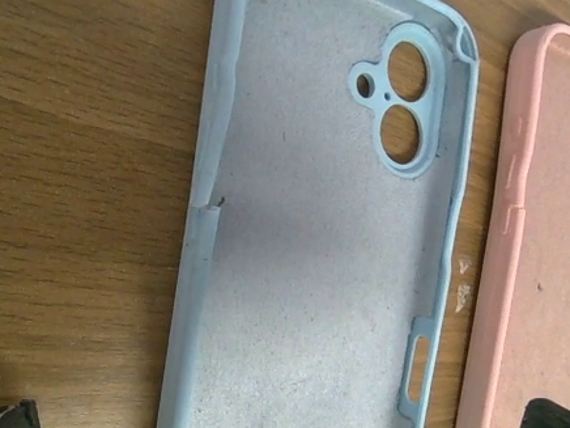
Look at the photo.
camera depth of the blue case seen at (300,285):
12.6 cm.
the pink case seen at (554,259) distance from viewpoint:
18.7 cm.
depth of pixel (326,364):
13.2 cm.
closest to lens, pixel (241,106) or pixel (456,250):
Pixel (241,106).
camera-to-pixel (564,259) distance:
19.0 cm.
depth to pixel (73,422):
10.2 cm.
